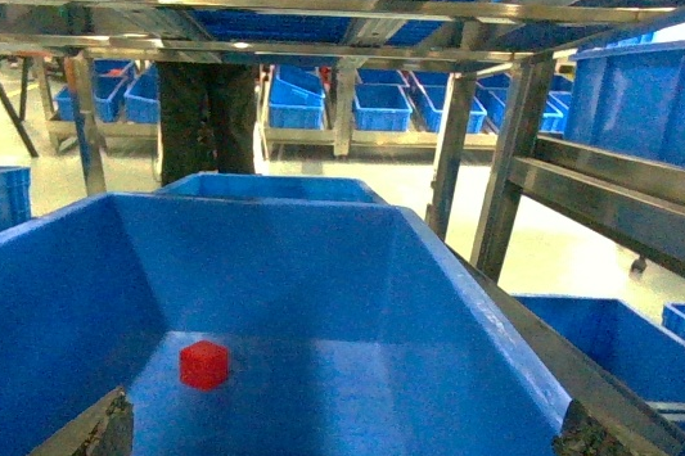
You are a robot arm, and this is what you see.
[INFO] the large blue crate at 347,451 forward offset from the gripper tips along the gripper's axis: 236 mm
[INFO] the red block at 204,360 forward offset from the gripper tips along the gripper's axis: 324 mm
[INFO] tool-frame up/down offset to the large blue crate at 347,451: down: 266 mm
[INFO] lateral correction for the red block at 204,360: left
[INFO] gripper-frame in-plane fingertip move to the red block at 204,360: left: 110 mm / down: 239 mm
